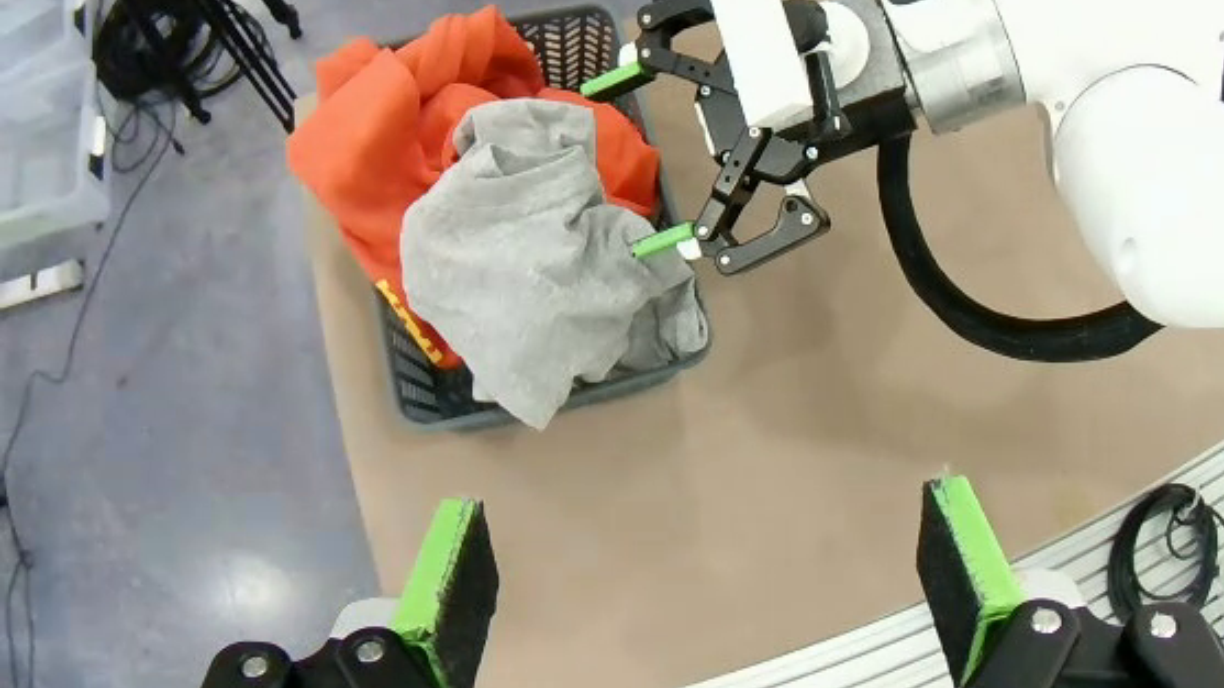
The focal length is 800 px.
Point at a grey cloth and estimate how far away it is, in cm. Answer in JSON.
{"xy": [519, 267], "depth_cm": 44.1}
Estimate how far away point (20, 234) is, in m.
1.36
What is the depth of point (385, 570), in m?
0.57
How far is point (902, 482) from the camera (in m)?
0.65
